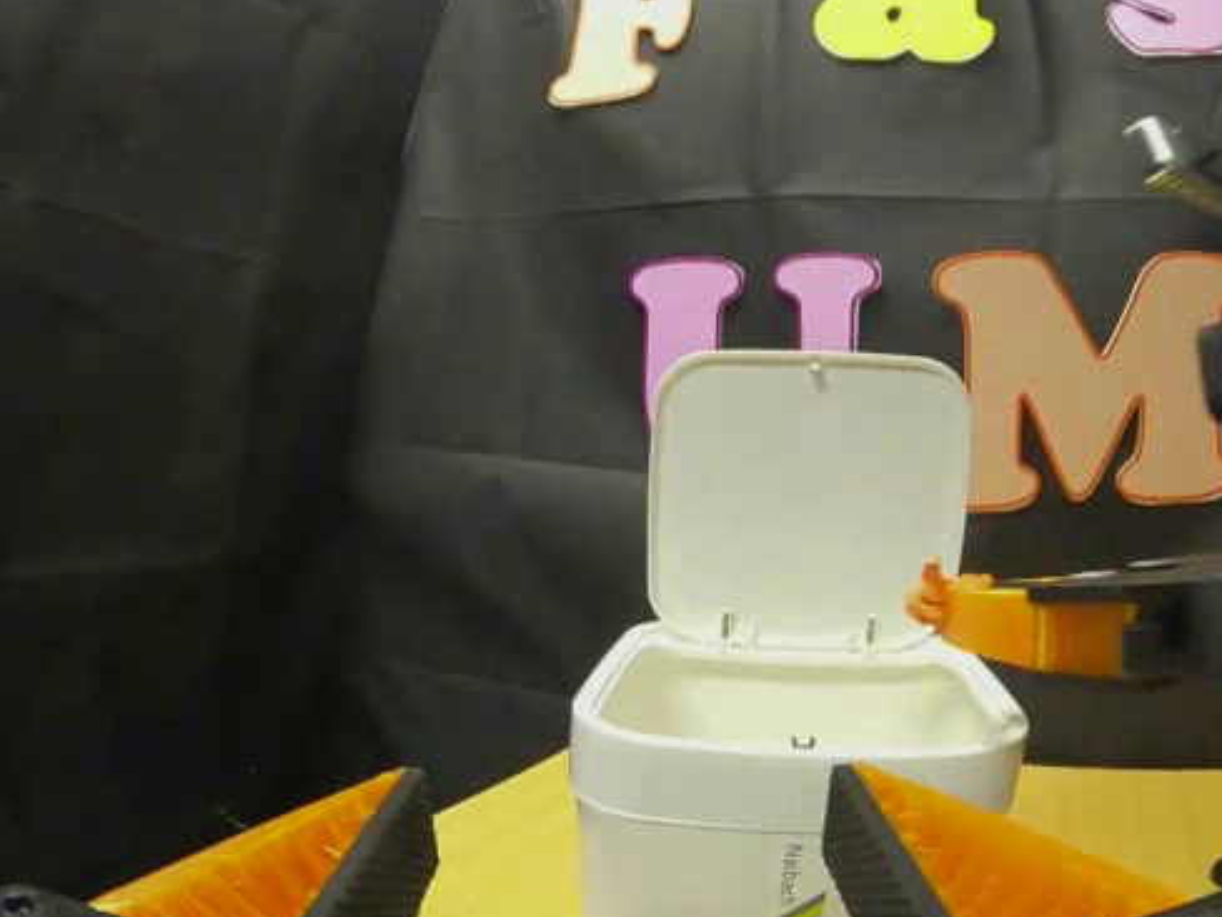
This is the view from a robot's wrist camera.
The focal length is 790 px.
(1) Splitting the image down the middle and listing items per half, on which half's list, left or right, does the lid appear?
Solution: right
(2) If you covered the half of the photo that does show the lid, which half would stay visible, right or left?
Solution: left
